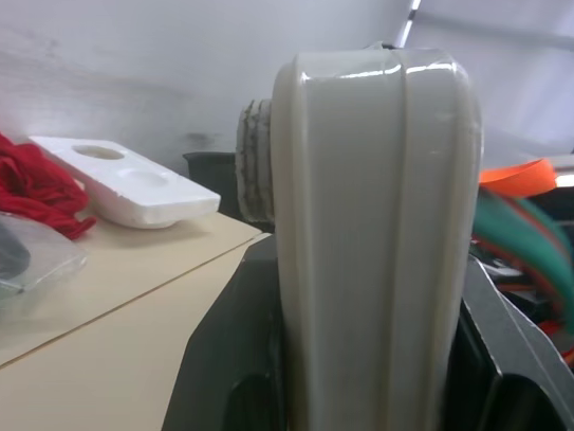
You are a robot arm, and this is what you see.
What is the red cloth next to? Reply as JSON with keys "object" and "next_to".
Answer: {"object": "red cloth", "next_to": "white tray-like object with a round recess"}
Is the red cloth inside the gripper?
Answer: No, it's off to the left.
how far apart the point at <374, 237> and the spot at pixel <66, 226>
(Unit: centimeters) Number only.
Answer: 49.9
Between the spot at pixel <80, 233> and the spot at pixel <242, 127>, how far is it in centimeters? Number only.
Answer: 49.1
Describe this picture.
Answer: A close-up of a pale grey plastic object with a ridged cap-like part on its side, held in a dark gripper, with a red cloth, a white tray-like object and clear plastic on a cream surface at left and blurry orange and green items at right.
